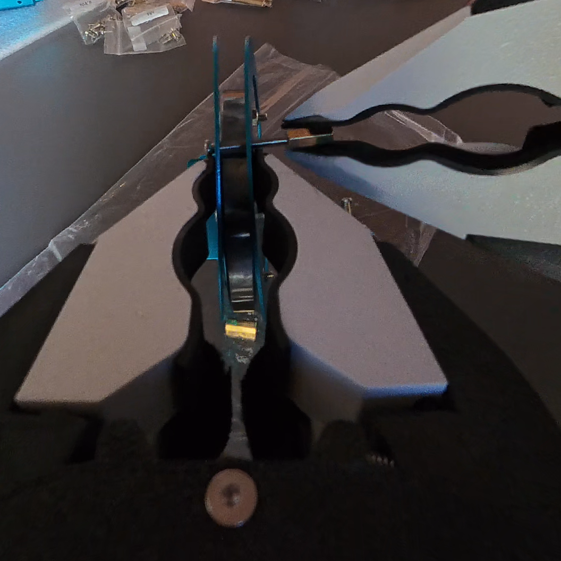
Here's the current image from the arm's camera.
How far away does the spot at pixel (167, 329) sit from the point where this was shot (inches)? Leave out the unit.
3.0

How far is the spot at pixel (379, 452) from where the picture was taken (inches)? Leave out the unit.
2.7

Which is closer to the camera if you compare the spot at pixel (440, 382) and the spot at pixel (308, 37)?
spot at pixel (440, 382)

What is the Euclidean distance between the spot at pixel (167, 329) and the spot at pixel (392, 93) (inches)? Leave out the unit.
3.6

